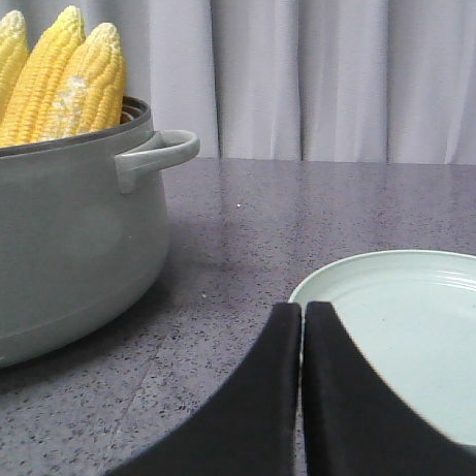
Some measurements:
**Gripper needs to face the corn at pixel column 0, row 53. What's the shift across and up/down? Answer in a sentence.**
Lining the jaws up with the corn at pixel column 0, row 53 requires a translation of 0.232 m to the left and 0.042 m up.

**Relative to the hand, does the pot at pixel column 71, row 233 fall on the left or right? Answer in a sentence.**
For alignment with the pot at pixel column 71, row 233, the direction of travel is left.

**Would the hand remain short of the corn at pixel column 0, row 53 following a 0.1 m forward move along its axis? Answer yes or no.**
Yes.

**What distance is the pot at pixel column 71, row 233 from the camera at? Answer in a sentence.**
Measured from the camera, the pot at pixel column 71, row 233 is 0.286 m away.

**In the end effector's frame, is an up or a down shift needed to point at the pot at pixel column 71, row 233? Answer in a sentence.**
In the gripper frame, pointing straight at the pot at pixel column 71, row 233 requires the gripper to move down.

